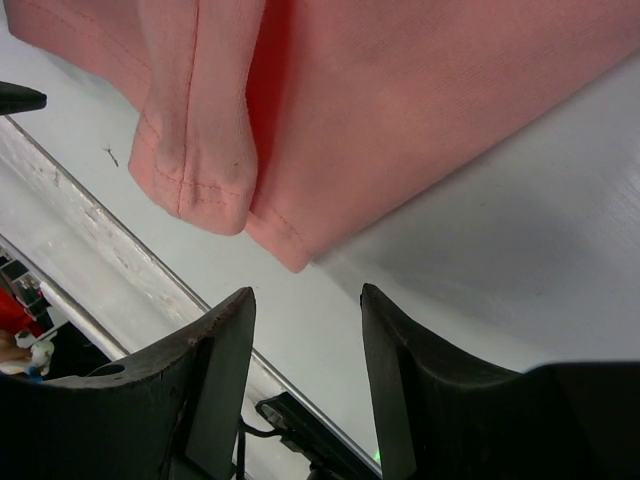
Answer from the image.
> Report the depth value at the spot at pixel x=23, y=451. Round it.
4 centimeters
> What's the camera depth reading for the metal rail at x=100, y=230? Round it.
32 centimeters
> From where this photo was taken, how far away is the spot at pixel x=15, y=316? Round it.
90 centimeters
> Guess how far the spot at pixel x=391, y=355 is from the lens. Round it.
9 centimeters
